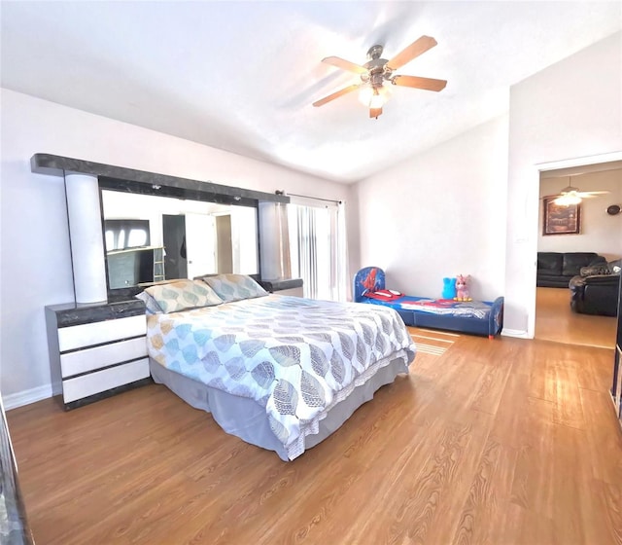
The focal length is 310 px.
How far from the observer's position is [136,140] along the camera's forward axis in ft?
10.0

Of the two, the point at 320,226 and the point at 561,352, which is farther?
the point at 320,226

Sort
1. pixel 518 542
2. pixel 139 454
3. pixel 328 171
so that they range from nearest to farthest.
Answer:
pixel 518 542 < pixel 139 454 < pixel 328 171

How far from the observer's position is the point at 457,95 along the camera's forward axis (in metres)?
3.57

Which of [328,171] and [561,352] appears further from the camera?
[328,171]

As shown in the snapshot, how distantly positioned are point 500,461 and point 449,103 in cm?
369

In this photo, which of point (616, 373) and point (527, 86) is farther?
point (527, 86)

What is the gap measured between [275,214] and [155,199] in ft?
4.91

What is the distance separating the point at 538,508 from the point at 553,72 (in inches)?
168

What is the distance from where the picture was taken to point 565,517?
1.36 meters

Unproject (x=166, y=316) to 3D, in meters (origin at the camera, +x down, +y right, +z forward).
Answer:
(0.38, -1.24, 2.69)

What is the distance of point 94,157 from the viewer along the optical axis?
2783 millimetres

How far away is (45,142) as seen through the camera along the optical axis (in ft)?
8.29

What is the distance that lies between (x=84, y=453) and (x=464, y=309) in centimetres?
408

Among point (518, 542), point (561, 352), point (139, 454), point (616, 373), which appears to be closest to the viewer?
point (518, 542)

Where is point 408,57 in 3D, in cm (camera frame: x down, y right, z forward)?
(-144, 66, 211)

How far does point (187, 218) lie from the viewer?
11.6ft

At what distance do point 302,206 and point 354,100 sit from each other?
1.98m

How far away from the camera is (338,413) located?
79.5 inches

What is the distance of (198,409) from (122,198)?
2.12 metres

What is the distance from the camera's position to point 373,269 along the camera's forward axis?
5.28 metres

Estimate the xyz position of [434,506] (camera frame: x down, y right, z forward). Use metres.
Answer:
(1.08, 0.57, 1.44)

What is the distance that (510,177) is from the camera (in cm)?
386
